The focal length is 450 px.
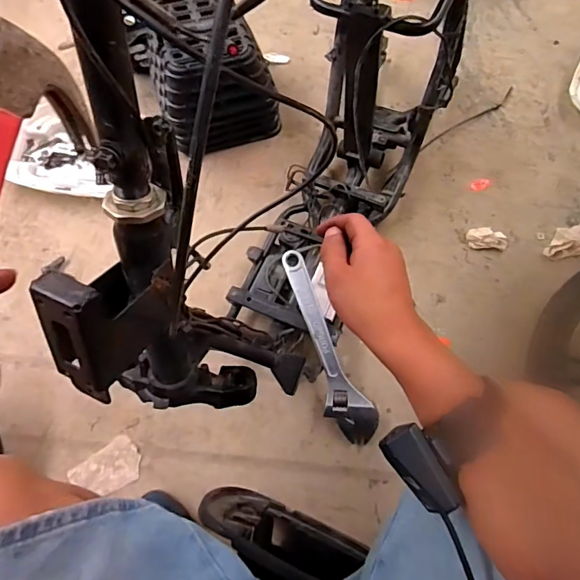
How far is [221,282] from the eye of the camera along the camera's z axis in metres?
1.023

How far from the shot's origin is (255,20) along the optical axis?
1415 millimetres

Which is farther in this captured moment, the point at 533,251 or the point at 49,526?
the point at 533,251

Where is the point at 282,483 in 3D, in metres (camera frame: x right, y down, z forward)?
(-0.011, 0.348, 0.840)

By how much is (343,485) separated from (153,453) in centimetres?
36.2

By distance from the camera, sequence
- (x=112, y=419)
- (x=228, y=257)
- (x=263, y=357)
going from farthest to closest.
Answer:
1. (x=228, y=257)
2. (x=112, y=419)
3. (x=263, y=357)

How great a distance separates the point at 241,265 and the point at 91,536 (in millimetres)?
655

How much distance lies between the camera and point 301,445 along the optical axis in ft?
2.843

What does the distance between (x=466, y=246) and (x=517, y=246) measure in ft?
0.406

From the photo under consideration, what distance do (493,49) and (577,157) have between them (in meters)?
0.457

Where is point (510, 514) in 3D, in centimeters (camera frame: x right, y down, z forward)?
(20.0, 20.2, 40.4)

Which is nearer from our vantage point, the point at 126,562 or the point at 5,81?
the point at 5,81

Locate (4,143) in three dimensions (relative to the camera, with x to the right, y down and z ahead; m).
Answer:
(-0.149, -0.078, 0.247)

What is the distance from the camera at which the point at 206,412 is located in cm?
90.9

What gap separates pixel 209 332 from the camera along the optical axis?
539 millimetres

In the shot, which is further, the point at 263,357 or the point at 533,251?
the point at 533,251

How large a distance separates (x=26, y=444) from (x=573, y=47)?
1.750 m

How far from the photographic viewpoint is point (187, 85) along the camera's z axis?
3.428 ft

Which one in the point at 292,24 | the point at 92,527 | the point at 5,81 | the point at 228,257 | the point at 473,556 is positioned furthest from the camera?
the point at 292,24

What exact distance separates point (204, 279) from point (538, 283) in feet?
2.465

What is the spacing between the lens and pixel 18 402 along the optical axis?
3.213 ft

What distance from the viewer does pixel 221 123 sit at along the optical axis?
108.4cm

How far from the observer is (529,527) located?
38.4 centimetres
